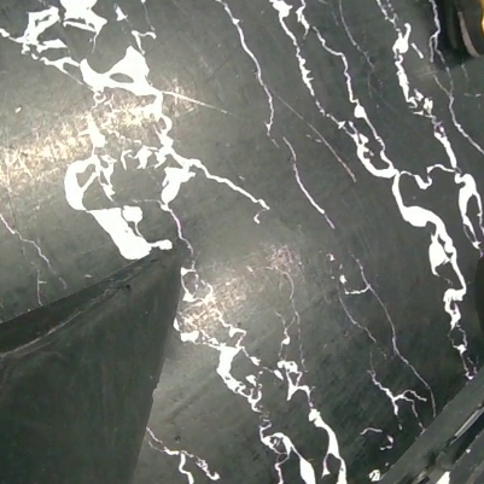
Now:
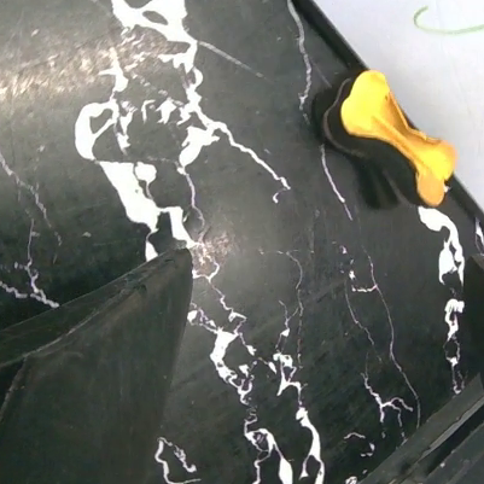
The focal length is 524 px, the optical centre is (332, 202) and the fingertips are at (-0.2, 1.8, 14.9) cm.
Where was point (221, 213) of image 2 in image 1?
[207, 239]
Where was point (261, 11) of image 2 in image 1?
[217, 55]
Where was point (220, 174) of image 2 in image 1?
[201, 205]
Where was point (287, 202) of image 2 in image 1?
[268, 221]
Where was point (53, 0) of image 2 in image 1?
[30, 79]
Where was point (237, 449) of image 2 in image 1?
[256, 454]
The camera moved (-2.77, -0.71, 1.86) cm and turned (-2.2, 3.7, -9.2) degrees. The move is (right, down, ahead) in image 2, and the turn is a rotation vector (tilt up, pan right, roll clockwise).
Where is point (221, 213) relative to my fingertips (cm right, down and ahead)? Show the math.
In image 1: (207, 239)
Lens distortion: small
Corrected for the turn = (207, 239) rotated by (2.2, -3.7, 9.2) degrees = (168, 196)
Shift in x = 168 - 221 = -53 px
Pixels from centre = 168 - 332 = -164 px
Depth = (focal length * move right - pixels from centre * move ahead) / shift = (524 * (-2.77) - (-164) * 1.86) / (-53) = (-1451.48 - (-305.04)) / (-53) = -1146.44 / (-53) = 21.6 cm
Right of the camera = (x - centre x) * depth / focal length = (221 - 332) * 21.6 / 524 = -4.6 cm
Down from the camera = (y - centre y) * depth / focal length = (213 - 202) * 21.6 / 524 = 0.5 cm
From the fingertips = (right, down, depth) - fingertips = (-4.6, 0.5, 21.6) - (-0.2, 1.8, 14.9) = (-4.4, -1.3, 6.7) cm
Would closing now pinch that exact spot? no
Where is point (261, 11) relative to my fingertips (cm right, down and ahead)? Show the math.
In image 1: (217, 55)
Lens distortion: small
Corrected for the turn = (217, 55) rotated by (2.2, -3.7, 9.2) degrees = (207, 11)
Shift in x = 207 - 261 = -54 px
Pixels from centre = 207 - 332 = -125 px
Depth = (focal length * move right - pixels from centre * move ahead) / shift = (524 * (-2.77) - (-125) * 1.86) / (-54) = (-1451.48 - (-232.5)) / (-54) = -1218.98 / (-54) = 22.6 cm
Right of the camera = (x - centre x) * depth / focal length = (261 - 332) * 22.6 / 524 = -3.1 cm
Down from the camera = (y - centre y) * depth / focal length = (11 - 202) * 22.6 / 524 = -8.2 cm
From the fingertips = (right, down, depth) - fingertips = (-3.1, -8.2, 22.6) - (-0.2, 1.8, 14.9) = (-2.9, -10.0, 7.7) cm
Would closing now pinch that exact spot? no
